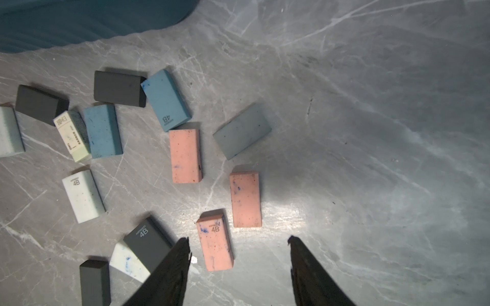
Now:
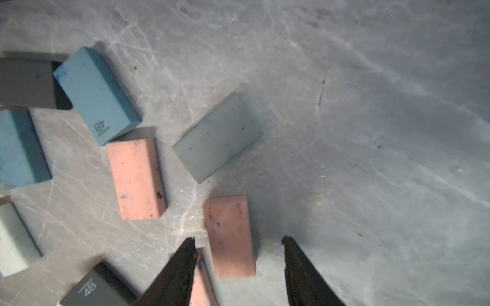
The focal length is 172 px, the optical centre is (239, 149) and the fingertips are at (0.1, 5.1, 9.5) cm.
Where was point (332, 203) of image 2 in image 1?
[315, 179]
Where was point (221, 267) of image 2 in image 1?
[238, 219]
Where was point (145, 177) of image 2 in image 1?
[193, 154]
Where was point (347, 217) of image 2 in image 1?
[325, 190]
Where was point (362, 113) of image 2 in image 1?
[335, 120]
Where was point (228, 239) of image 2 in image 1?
[244, 199]
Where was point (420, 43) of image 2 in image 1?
[370, 81]
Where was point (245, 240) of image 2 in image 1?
[256, 200]
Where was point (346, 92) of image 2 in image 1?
[325, 107]
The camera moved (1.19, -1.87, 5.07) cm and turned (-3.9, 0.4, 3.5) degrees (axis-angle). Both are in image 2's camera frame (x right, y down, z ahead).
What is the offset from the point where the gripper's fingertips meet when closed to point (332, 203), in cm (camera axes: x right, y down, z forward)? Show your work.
Same point in image 1: (315, 179)
Lens distortion: small
Corrected for the turn = (315, 179) rotated by (3.9, -0.4, -3.5) degrees = (314, 162)
Parallax in y = 162 - 203 = -41 px
Pixels from centre = 162 - 149 = 13 px
Depth = (focal length · move down - pixels from centre · move ahead) / parallax = (172 · (-1.87) - 13 · 5.07) / (-41) = (-321.64 - 65.91) / (-41) = -387.55 / (-41) = 9.5 cm
Right of the camera ≈ 5.1 cm
Down from the camera ≈ 2.8 cm
From the fingertips = (right, down, depth) - fingertips = (5.1, 2.8, 9.5) - (0.1, 5.1, 9.5) = (5.0, -2.3, 0.0) cm
Between the fingers? no
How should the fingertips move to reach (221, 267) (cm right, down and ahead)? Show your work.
Same point in image 1: (238, 219)
Lens distortion: small
Corrected for the turn = (238, 219) rotated by (3.9, -0.4, -3.5) degrees = (241, 206)
Parallax in y = 206 - 267 = -61 px
Pixels from centre = 206 - 149 = 57 px
Depth = (focal length · move down - pixels from centre · move ahead) / parallax = (172 · (-1.87) - 57 · 5.07) / (-61) = (-321.64 - 288.99) / (-61) = -610.63 / (-61) = 10.0 cm
Right of the camera ≈ -1.0 cm
Down from the camera ≈ 6.4 cm
From the fingertips = (right, down, depth) - fingertips = (-1.0, 6.4, 10.0) - (0.1, 5.1, 9.5) = (-1.1, 1.3, 0.5) cm
Between the fingers? maybe
